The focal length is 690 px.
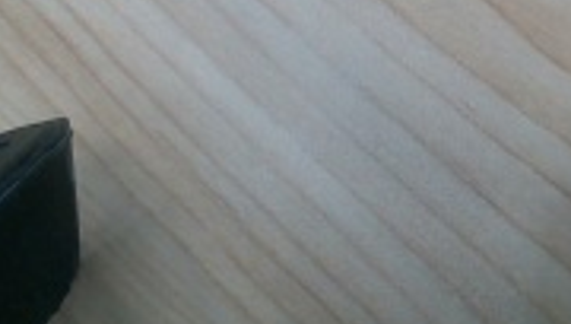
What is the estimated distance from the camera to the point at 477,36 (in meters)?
0.12

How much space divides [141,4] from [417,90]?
0.05 meters

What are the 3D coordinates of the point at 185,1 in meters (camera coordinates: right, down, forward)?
(-0.018, -0.029, 0.123)

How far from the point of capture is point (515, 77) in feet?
0.38

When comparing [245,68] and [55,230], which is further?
[245,68]

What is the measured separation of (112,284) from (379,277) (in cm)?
3.9

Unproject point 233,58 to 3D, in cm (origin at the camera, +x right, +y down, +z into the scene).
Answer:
(-0.9, -1.8, 11.8)

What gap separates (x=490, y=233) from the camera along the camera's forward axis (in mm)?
105

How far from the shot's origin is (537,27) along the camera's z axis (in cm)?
12.0

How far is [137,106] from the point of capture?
114mm

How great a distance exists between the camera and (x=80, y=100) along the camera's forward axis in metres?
0.12

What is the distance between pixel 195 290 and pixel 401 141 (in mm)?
40

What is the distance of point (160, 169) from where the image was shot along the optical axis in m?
0.11

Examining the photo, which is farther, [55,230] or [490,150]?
[490,150]

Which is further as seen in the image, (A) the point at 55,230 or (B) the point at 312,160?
(B) the point at 312,160

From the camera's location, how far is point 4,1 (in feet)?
0.40
